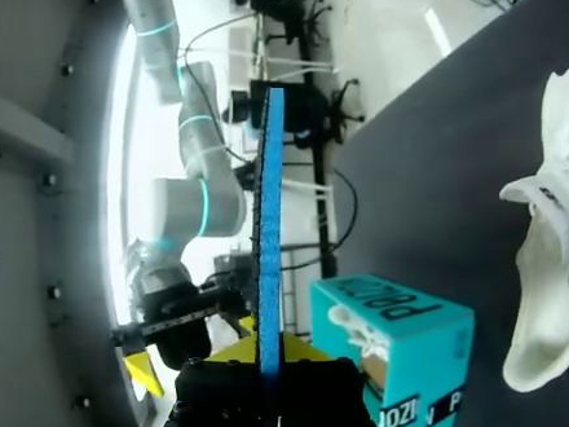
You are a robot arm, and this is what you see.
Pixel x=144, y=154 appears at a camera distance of 299 centimeters.
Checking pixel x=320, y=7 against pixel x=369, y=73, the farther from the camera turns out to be pixel x=320, y=7.
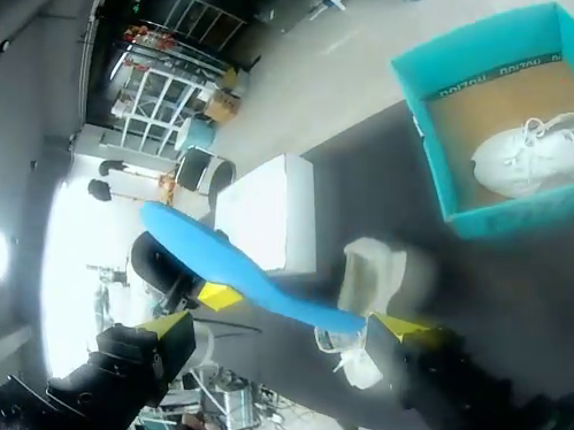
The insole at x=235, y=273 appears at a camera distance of 18 centimeters.
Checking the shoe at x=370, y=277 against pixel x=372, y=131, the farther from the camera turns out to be pixel x=372, y=131.
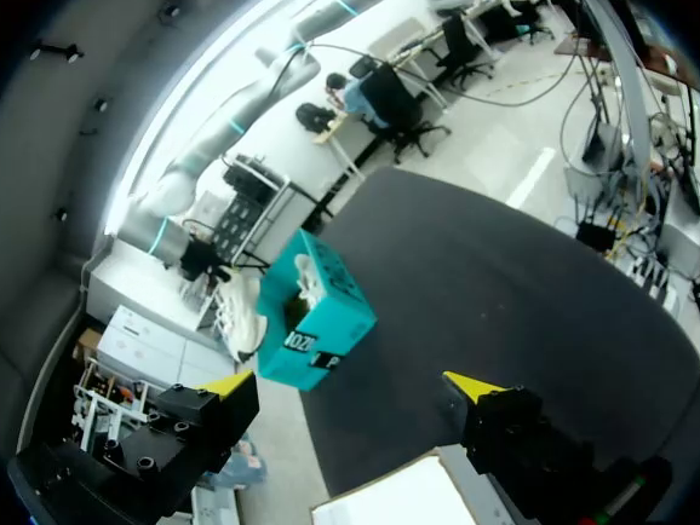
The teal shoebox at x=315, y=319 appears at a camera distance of 52 centimeters.
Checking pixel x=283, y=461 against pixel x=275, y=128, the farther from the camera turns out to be pixel x=275, y=128.
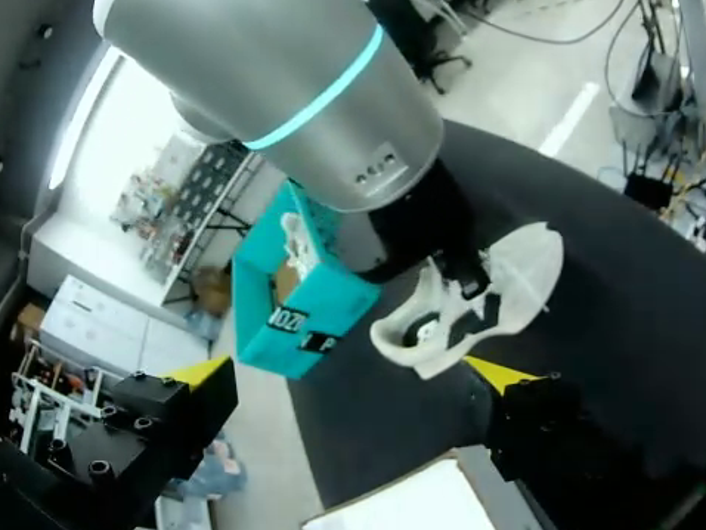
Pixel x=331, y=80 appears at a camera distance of 11 centimeters.
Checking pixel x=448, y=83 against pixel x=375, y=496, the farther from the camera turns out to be pixel x=448, y=83.
